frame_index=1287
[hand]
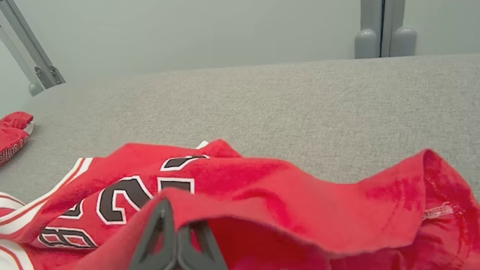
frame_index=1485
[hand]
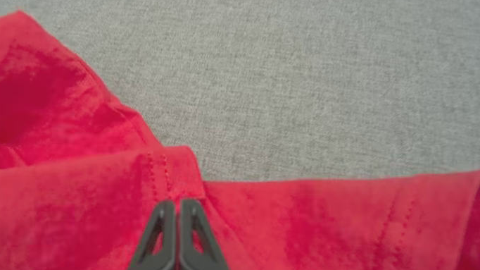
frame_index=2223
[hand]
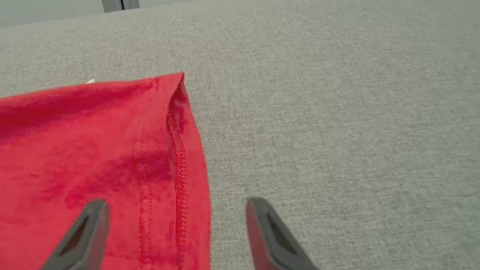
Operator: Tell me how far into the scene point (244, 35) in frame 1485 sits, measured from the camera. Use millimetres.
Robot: 199 mm
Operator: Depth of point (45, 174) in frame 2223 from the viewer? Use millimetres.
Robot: 161 mm
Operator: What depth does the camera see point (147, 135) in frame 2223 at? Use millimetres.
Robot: 163 mm
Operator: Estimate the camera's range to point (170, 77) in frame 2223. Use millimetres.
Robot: 207 mm
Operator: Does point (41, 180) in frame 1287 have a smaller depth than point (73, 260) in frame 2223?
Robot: Nope
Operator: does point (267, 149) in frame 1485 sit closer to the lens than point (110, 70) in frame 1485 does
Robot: Yep
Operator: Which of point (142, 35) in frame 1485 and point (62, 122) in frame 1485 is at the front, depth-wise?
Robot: Point (62, 122) in frame 1485
